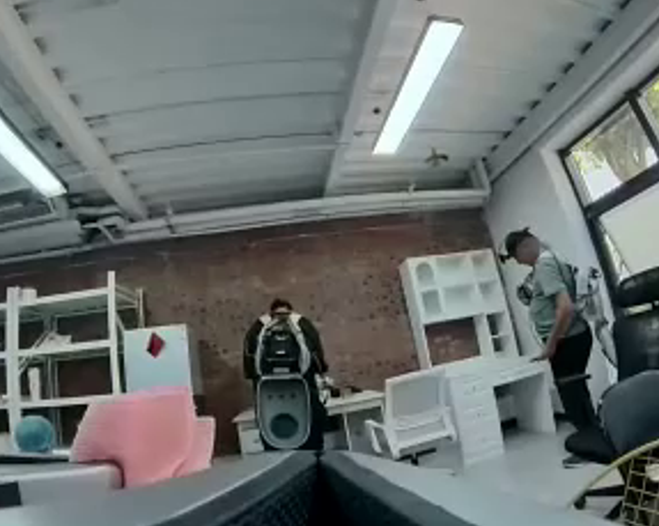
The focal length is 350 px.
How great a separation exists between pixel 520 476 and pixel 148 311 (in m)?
3.40

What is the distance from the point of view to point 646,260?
7.474 ft

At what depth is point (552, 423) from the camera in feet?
8.54

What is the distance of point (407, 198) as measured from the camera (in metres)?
3.34

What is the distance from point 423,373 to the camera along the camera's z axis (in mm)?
2183

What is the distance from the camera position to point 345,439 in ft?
8.72

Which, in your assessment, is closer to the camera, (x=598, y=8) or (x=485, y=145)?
(x=598, y=8)

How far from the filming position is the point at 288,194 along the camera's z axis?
3.66 m

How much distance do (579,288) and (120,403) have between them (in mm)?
2602

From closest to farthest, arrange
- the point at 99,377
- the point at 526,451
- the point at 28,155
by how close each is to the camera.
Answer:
the point at 28,155 < the point at 526,451 < the point at 99,377

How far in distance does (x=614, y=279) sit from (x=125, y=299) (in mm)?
4365

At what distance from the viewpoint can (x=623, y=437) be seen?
0.77 meters

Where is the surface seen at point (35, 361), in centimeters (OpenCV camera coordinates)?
(-276.0, 89.9, 259.4)

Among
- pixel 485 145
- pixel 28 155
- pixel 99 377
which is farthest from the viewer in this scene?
pixel 485 145

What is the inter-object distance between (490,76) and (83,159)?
3.13 metres

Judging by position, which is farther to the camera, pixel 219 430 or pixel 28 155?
pixel 219 430

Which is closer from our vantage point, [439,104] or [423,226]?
[439,104]

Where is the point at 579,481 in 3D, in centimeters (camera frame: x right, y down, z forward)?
(153.5, 130.5, 162.6)

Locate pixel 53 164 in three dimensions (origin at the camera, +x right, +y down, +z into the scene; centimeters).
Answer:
(-225.8, -84.1, 237.1)

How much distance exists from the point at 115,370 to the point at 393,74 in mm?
2985

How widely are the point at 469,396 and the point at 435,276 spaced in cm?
118.8

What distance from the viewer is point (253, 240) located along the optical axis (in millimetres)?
3473

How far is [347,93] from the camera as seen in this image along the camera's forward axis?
2.30m
